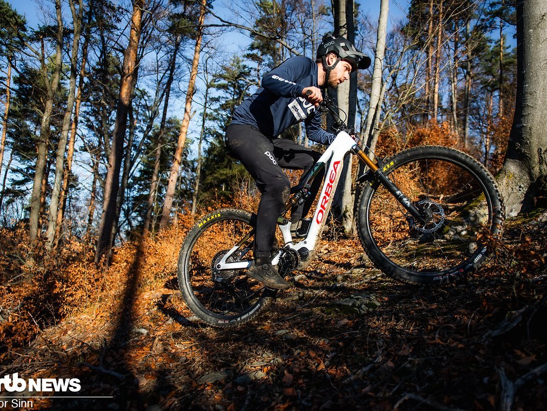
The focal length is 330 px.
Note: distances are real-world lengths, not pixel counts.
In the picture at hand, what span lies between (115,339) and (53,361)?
834mm

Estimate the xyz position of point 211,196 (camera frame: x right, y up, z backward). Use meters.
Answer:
(-4.08, 0.61, -21.83)

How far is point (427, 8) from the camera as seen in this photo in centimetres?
721

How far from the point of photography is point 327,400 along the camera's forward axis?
172cm

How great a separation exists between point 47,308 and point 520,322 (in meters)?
6.63

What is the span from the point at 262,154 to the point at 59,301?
17.9 feet

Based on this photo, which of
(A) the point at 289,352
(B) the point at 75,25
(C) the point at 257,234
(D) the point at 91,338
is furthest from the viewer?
(B) the point at 75,25

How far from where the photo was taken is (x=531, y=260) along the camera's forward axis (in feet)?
7.06

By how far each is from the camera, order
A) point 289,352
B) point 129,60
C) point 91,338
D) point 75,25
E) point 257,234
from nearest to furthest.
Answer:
1. point 289,352
2. point 257,234
3. point 91,338
4. point 129,60
5. point 75,25

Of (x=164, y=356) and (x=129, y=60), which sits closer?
(x=164, y=356)

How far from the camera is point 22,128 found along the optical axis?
1365cm

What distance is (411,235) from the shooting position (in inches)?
148

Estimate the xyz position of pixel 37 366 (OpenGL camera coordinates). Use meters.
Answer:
(-1.95, -1.33, -2.74)

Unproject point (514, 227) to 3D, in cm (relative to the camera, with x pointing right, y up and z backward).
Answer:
(241, -22, -329)

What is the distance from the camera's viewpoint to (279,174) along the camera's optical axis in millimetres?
3097

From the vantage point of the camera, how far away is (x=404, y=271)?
9.19 ft

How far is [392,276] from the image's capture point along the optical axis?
283 centimetres

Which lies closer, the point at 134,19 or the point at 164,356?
the point at 164,356

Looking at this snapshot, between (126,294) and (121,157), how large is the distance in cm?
482

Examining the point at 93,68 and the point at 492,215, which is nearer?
the point at 492,215

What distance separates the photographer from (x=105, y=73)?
15047 mm

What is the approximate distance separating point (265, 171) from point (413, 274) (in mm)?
1565

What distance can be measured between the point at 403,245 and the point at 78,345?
156 inches
